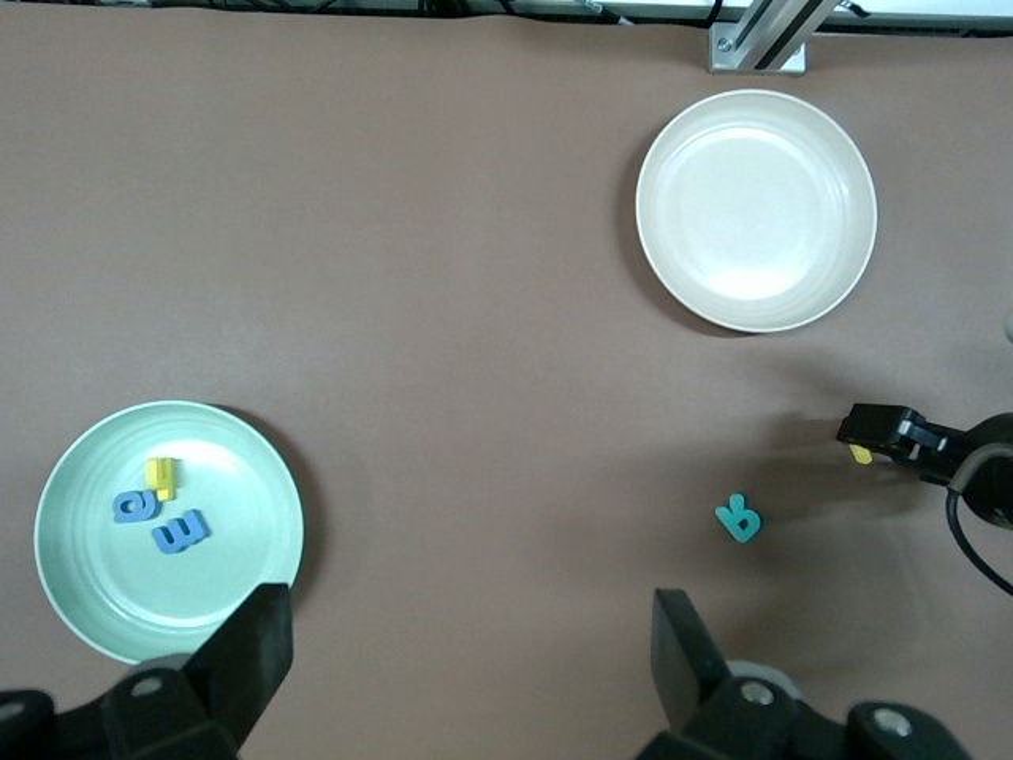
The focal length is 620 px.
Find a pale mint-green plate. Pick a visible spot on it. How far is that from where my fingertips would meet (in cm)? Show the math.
Where the fingertips would meet: at (472, 618), depth ≈ 16.4 cm
Pale mint-green plate: at (143, 602), depth ≈ 47.3 cm
Ahead = object depth - fingertip depth = 47.3 - 16.4 = 30.9 cm
Right of the fingertips ≈ -27.6 cm
Down from the fingertips ≈ 10.6 cm
Distance = √(ahead² + right² + down²) = √(30.9² + (-27.6)² + 10.6²) = 42.8 cm
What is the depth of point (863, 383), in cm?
51.5
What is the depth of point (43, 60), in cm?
49.6
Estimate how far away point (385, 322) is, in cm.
49.8
